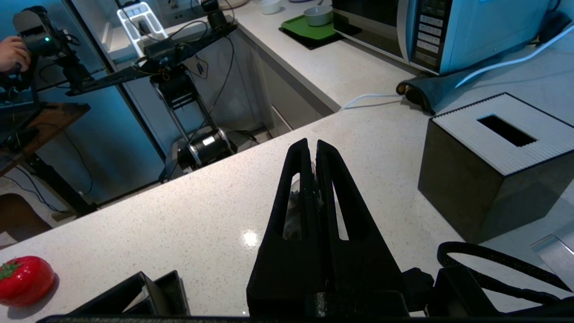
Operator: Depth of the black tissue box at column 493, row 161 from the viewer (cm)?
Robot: 34.0 centimetres
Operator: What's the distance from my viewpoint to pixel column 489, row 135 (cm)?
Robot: 37.1 centimetres
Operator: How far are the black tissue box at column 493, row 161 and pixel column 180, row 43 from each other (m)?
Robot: 1.301 metres
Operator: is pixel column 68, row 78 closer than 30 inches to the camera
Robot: No
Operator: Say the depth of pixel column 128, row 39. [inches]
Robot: 61.1 inches
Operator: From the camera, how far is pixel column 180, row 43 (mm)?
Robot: 1283 millimetres
